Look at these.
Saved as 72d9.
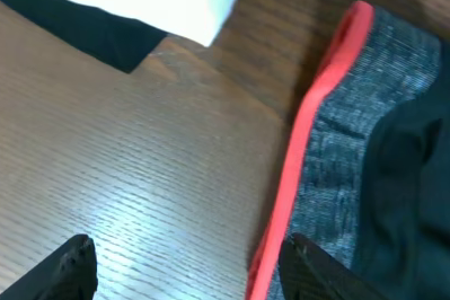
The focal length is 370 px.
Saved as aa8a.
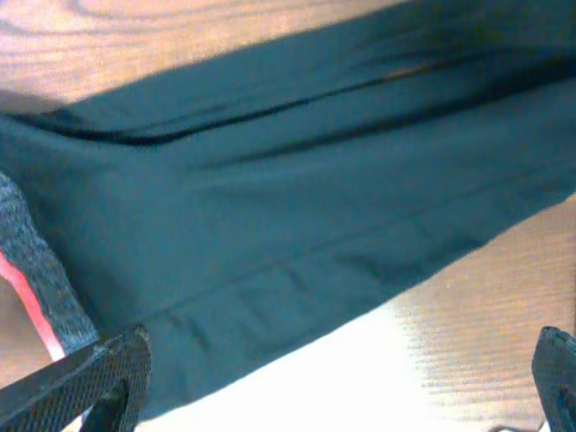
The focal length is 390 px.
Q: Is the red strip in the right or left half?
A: Left.
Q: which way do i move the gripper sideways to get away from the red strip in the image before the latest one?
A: Left.
